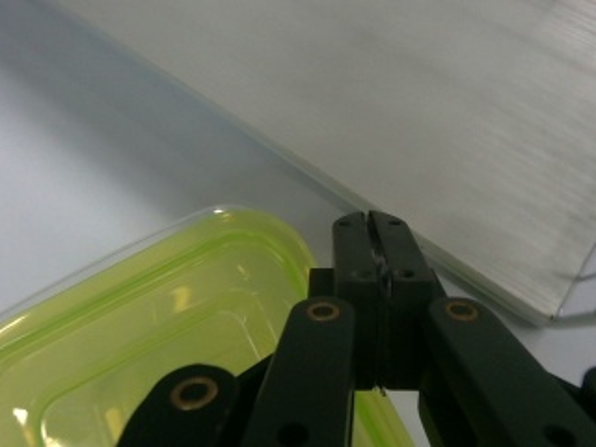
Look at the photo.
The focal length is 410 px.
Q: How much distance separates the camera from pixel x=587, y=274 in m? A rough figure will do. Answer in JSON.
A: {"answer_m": 0.14}
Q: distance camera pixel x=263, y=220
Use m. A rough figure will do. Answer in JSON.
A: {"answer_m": 0.18}
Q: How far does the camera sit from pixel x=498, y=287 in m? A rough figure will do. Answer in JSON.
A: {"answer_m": 0.14}
